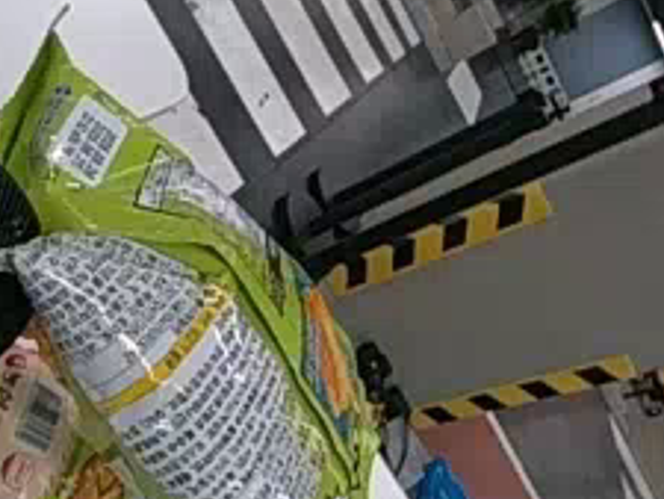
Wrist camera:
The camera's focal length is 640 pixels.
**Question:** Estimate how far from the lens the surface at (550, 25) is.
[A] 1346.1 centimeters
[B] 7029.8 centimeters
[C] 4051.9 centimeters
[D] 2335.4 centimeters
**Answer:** [A]

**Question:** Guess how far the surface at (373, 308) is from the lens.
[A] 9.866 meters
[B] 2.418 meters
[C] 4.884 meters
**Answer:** [B]

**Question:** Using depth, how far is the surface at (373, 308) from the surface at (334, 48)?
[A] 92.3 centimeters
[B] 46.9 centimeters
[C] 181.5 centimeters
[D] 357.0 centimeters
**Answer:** [C]

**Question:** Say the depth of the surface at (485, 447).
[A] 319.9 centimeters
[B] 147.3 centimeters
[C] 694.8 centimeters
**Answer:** [A]

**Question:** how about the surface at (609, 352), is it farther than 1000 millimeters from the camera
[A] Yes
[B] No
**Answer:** [A]

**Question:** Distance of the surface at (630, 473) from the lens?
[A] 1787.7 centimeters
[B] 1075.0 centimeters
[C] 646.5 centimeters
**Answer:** [C]

